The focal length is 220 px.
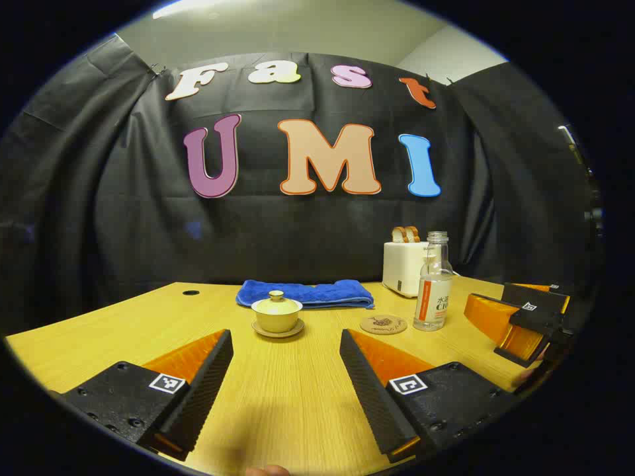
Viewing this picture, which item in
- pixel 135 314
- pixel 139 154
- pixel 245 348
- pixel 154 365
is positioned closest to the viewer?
pixel 154 365

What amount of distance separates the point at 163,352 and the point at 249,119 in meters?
0.788

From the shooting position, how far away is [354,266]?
697mm

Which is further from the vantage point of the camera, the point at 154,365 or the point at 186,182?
the point at 186,182

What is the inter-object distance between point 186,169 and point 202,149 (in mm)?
106

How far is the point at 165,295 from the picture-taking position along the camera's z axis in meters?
0.480

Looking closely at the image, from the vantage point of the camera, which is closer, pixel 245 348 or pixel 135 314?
pixel 245 348

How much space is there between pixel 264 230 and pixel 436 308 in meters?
0.542

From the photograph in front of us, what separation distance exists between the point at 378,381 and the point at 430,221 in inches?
29.11

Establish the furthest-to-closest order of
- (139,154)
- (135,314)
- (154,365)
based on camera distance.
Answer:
(139,154)
(135,314)
(154,365)

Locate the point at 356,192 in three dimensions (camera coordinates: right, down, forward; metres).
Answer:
(0.128, -0.166, 0.664)

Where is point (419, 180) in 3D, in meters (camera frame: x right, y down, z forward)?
(0.377, -0.237, 0.686)

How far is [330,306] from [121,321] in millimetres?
458

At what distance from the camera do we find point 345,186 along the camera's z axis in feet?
2.156

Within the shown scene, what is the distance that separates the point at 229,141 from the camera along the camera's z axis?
0.520 m

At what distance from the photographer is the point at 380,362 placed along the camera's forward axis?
9.8 cm

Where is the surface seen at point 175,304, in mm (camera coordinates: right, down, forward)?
(-345, 188, 412)

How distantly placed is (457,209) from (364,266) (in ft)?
1.525

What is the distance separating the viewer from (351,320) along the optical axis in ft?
1.235

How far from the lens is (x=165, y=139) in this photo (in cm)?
58.8

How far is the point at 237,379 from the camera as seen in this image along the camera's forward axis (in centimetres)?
18.0

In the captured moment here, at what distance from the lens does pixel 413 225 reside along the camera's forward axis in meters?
0.688

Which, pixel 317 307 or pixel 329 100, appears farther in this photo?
pixel 329 100
